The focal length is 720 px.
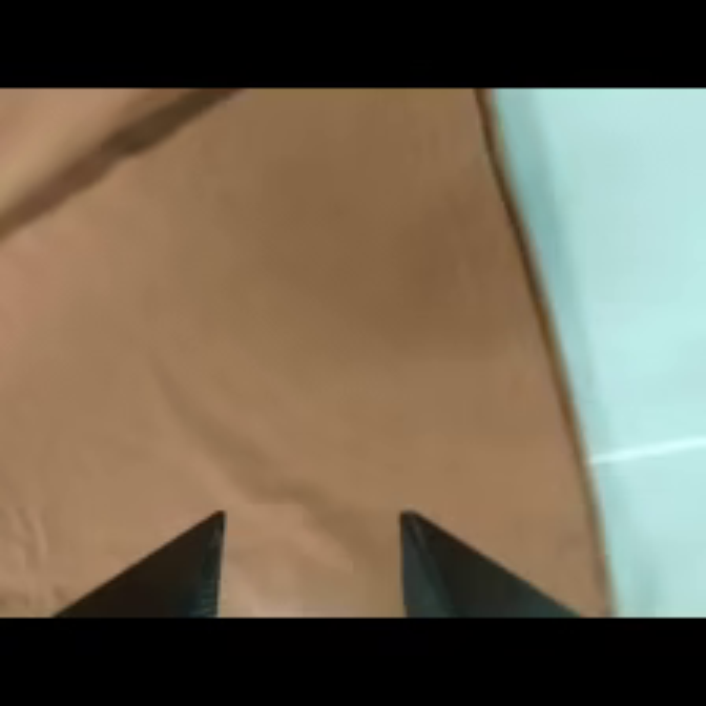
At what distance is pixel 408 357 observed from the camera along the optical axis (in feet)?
0.807

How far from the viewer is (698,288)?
0.634 feet

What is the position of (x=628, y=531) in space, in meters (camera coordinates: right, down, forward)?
(0.099, 0.043, 0.222)

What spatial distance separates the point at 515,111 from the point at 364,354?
92mm

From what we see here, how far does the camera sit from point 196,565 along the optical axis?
158 mm

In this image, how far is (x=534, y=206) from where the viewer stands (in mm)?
209

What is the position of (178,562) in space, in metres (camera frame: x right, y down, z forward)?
(-0.028, 0.037, 0.156)

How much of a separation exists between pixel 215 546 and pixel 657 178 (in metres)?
0.149

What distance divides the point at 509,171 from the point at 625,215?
0.035 m

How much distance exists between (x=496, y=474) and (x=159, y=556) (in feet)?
0.415

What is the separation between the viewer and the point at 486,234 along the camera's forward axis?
21.9cm

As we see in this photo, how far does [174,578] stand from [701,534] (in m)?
0.155

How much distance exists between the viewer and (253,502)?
0.306m

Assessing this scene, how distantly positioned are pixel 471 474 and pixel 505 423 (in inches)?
0.91

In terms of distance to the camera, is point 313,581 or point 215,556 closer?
point 215,556

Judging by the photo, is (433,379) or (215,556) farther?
(433,379)

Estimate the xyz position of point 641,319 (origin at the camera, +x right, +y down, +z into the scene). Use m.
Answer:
(0.095, -0.020, 0.205)

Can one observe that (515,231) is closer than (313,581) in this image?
Yes

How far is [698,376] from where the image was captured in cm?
20.0

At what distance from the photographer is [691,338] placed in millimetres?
198

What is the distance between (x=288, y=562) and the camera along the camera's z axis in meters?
0.306
